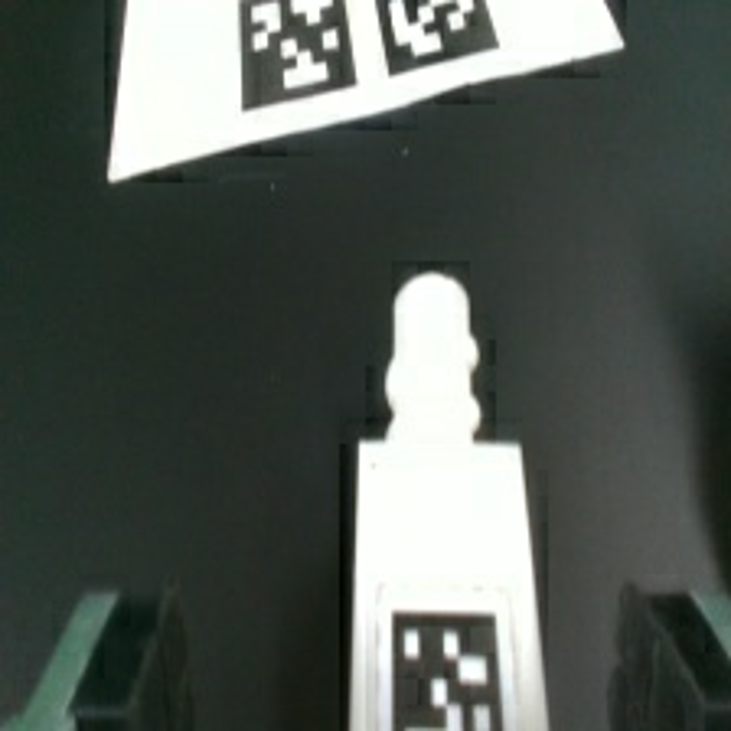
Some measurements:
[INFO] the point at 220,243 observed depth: 18.5 centimeters
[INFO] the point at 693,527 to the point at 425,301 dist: 8.1 centimeters
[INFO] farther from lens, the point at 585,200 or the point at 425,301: The point at 585,200
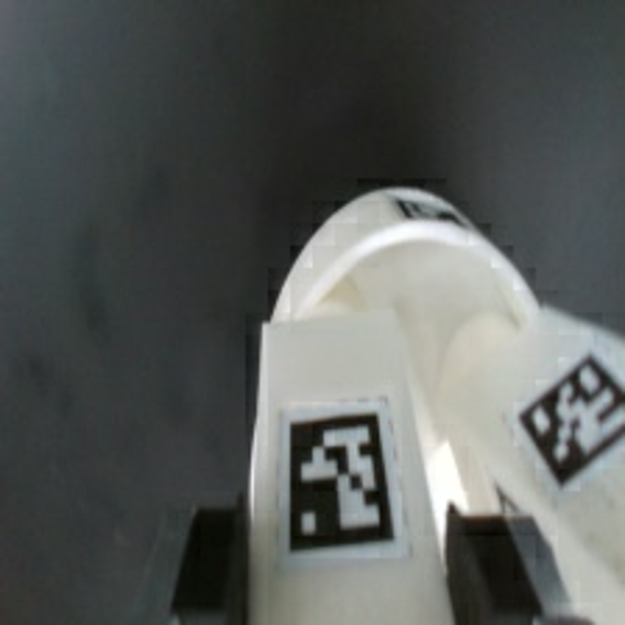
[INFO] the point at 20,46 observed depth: 14.3 centimeters
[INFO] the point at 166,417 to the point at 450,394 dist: 10.5 centimeters
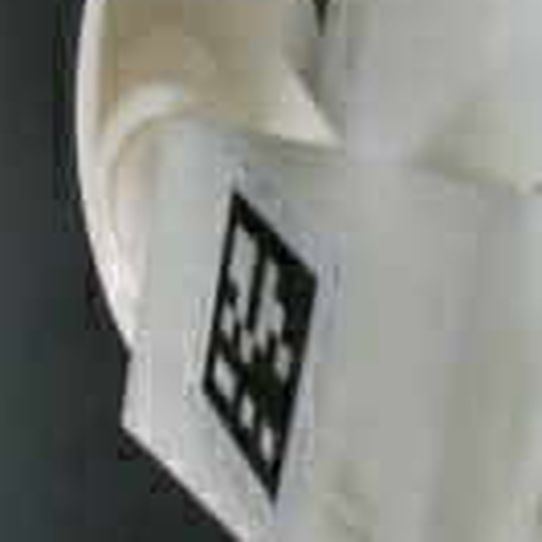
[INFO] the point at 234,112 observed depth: 16.6 centimeters
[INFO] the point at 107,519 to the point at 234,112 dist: 9.5 centimeters
